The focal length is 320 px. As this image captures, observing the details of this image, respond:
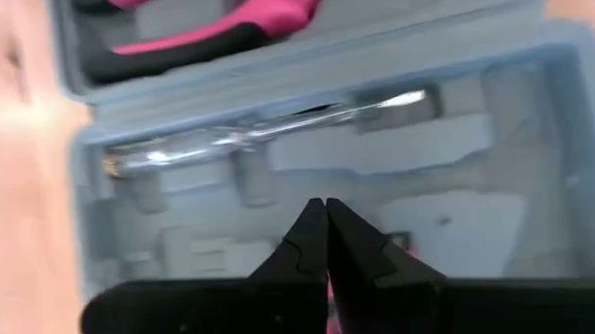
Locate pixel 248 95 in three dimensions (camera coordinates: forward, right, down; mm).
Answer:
(128, -20, -29)

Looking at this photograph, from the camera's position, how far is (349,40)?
12.1cm

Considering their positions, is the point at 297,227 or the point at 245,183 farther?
the point at 245,183

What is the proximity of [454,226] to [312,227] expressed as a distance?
0.233ft

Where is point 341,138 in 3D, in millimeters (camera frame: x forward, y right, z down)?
(129, 18, -12)

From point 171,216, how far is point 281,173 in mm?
55

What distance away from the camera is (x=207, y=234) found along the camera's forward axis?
0.141 metres

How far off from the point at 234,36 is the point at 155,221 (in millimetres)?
90

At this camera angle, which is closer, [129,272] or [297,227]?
[297,227]

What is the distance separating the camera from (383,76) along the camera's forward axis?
0.119 m

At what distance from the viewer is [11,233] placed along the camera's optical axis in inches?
6.90

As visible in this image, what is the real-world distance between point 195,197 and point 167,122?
35 millimetres

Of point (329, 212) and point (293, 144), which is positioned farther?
point (293, 144)

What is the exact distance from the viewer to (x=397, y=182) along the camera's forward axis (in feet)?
0.416

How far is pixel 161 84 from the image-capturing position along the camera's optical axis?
130 mm

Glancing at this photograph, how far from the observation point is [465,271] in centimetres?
12.2

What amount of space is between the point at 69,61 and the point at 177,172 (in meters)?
0.065

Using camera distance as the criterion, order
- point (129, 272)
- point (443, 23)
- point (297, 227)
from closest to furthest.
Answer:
point (297, 227), point (443, 23), point (129, 272)

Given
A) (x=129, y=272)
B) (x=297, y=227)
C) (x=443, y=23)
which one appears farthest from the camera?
(x=129, y=272)

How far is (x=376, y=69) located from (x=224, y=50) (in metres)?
0.061

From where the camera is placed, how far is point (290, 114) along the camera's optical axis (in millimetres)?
132

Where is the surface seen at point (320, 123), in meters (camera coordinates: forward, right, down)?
(0.130, 0.009, -0.018)

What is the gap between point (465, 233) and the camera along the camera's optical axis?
0.404 feet
